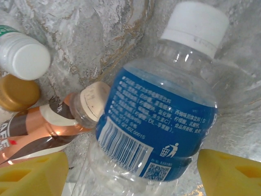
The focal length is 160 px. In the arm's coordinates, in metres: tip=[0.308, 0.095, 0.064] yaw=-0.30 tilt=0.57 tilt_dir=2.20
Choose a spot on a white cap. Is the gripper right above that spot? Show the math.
White cap: at (24, 59)
Spot straight below the gripper: (158, 133)
Error right in the image ≈ -0.114 m
Error up in the image ≈ 0.067 m
Image right, in the arm's axes = (cos(yaw), sin(yaw)) = (cos(-0.30), sin(-0.30)) = (0.955, -0.296)
Image up, in the arm's axes = (-sin(yaw), cos(yaw)) = (0.296, 0.955)
Move = error right · image right + error up · image up = -0.114 · (0.955, -0.296) + 0.067 · (0.296, 0.955) = (-0.089, 0.098) m
New position = tip + move = (0.308, 0.095) + (-0.089, 0.098) = (0.219, 0.193) m
Distance to move = √((-0.089)² + 0.098²) = 0.132 m
Lined up (within 0.02 m)? 0.132 ≥ 0.02, so no
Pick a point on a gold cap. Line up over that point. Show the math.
Gold cap: at (16, 91)
Spot straight below the gripper: (158, 133)
Error right in the image ≈ -0.137 m
Error up in the image ≈ 0.037 m
Image right, in the arm's axes = (cos(yaw), sin(yaw)) = (cos(-0.30), sin(-0.30)) = (0.955, -0.296)
Image up, in the arm's axes = (-sin(yaw), cos(yaw)) = (0.296, 0.955)
Move = error right · image right + error up · image up = -0.137 · (0.955, -0.296) + 0.037 · (0.296, 0.955) = (-0.120, 0.076) m
New position = tip + move = (0.308, 0.095) + (-0.120, 0.076) = (0.188, 0.171) m
Distance to move = √((-0.120)² + 0.076²) = 0.142 m
Lined up already (within 0.02 m)? 0.142 ≥ 0.02, so no
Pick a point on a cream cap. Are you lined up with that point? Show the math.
Cream cap: at (94, 100)
Spot straight below the gripper: (158, 133)
Error right in the image ≈ -0.040 m
Error up in the image ≈ 0.032 m
Image right, in the arm's axes = (cos(yaw), sin(yaw)) = (cos(-0.30), sin(-0.30)) = (0.955, -0.296)
Image up, in the arm's axes = (-sin(yaw), cos(yaw)) = (0.296, 0.955)
Move = error right · image right + error up · image up = -0.040 · (0.955, -0.296) + 0.032 · (0.296, 0.955) = (-0.029, 0.042) m
New position = tip + move = (0.308, 0.095) + (-0.029, 0.042) = (0.279, 0.137) m
Distance to move = √((-0.029)² + 0.042²) = 0.051 m
Lined up (within 0.02 m)? 0.051 ≥ 0.02, so no
